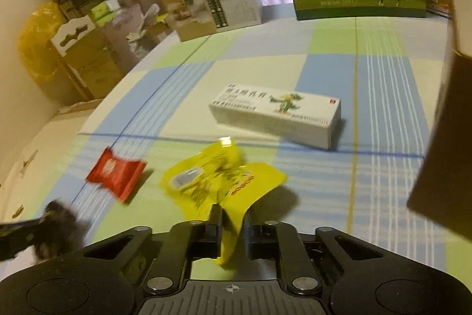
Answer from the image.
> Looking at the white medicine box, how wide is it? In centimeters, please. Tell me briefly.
4.4 cm wide.
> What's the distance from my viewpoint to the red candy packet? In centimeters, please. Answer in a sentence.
It's roughly 23.4 cm from the lens.
